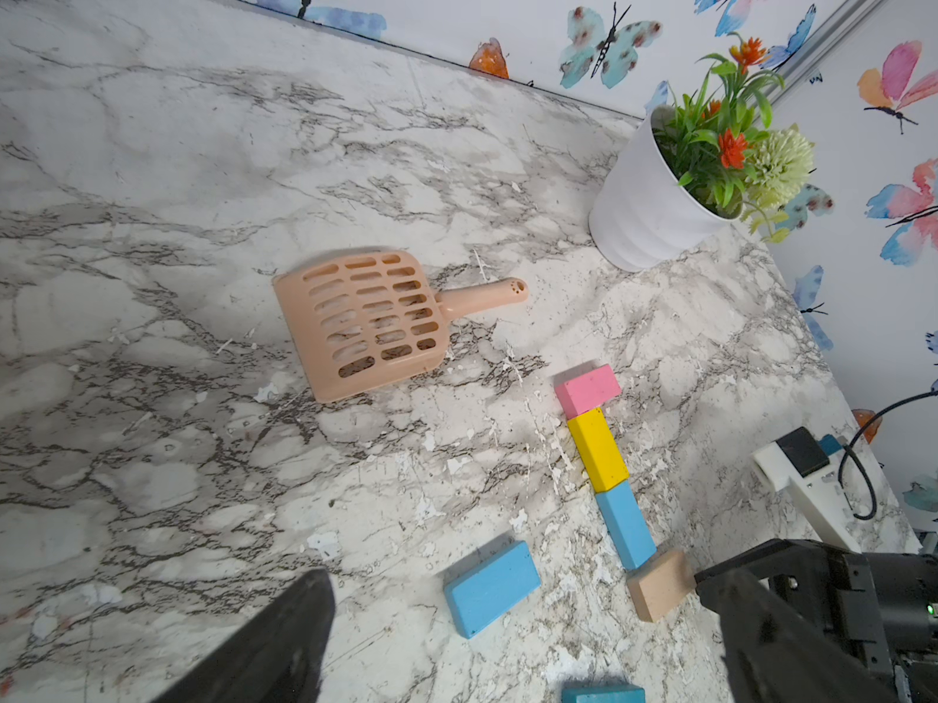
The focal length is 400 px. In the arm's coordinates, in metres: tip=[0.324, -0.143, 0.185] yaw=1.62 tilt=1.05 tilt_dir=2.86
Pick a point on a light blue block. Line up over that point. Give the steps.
Light blue block: pixel (489, 588)
Going straight down, the gripper lands at: (375, 588)
Gap right in the image ≈ 0.067 m
Gap up in the image ≈ 0.000 m
Image right, in the arm's axes = (cos(yaw), sin(yaw)) = (cos(1.62), sin(1.62)) = (-0.049, 0.999)
Image up, in the arm's axes = (-sin(yaw), cos(yaw)) = (-0.999, -0.049)
Move = gap right × image right + gap up × image up = 0.067 × (-0.049, 0.999) + 0.000 × (-0.999, -0.049) = (-0.003, 0.067) m
New position = tip + move = (0.324, -0.143) + (-0.003, 0.067) = (0.321, -0.076) m
Length of the move = √((-0.003)² + 0.067²) = 0.067 m
Lined up before moving (within 0.02 m)? 0.067 ≥ 0.02, so no
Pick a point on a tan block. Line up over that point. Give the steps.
Tan block: pixel (662, 584)
Going straight down, the gripper lands at: (375, 588)
Gap right in the image ≈ 0.211 m
Gap up in the image ≈ 0.002 m
Image right, in the arm's axes = (cos(yaw), sin(yaw)) = (cos(1.62), sin(1.62)) = (-0.049, 0.999)
Image up, in the arm's axes = (-sin(yaw), cos(yaw)) = (-0.999, -0.049)
Move = gap right × image right + gap up × image up = 0.211 × (-0.049, 0.999) + 0.002 × (-0.999, -0.049) = (-0.012, 0.211) m
New position = tip + move = (0.324, -0.143) + (-0.012, 0.211) = (0.312, 0.068) m
Length of the move = √((-0.012)² + 0.211²) = 0.211 m
Lined up before moving (within 0.02 m)? 0.211 ≥ 0.02, so no
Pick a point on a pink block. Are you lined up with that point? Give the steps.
Pink block: pixel (595, 387)
Going straight down, the gripper lands at: (375, 588)
Gap right in the image ≈ 0.161 m
Gap up in the image ≈ 0.146 m
Image right, in the arm's axes = (cos(yaw), sin(yaw)) = (cos(1.62), sin(1.62)) = (-0.049, 0.999)
Image up, in the arm's axes = (-sin(yaw), cos(yaw)) = (-0.999, -0.049)
Move = gap right × image right + gap up × image up = 0.161 × (-0.049, 0.999) + 0.146 × (-0.999, -0.049) = (-0.154, 0.154) m
New position = tip + move = (0.324, -0.143) + (-0.154, 0.154) = (0.170, 0.011) m
Length of the move = √((-0.154)² + 0.154²) = 0.218 m
Lined up (within 0.02 m)? 0.218 ≥ 0.02, so no
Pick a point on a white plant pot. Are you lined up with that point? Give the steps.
White plant pot: pixel (650, 219)
Going straight down, the gripper lands at: (375, 588)
Gap right in the image ≈ 0.194 m
Gap up in the image ≈ 0.295 m
Image right, in the arm's axes = (cos(yaw), sin(yaw)) = (cos(1.62), sin(1.62)) = (-0.049, 0.999)
Image up, in the arm's axes = (-sin(yaw), cos(yaw)) = (-0.999, -0.049)
Move = gap right × image right + gap up × image up = 0.194 × (-0.049, 0.999) + 0.295 × (-0.999, -0.049) = (-0.304, 0.179) m
New position = tip + move = (0.324, -0.143) + (-0.304, 0.179) = (0.020, 0.036) m
Length of the move = √((-0.304)² + 0.179²) = 0.353 m
Lined up (within 0.02 m)? 0.353 ≥ 0.02, so no
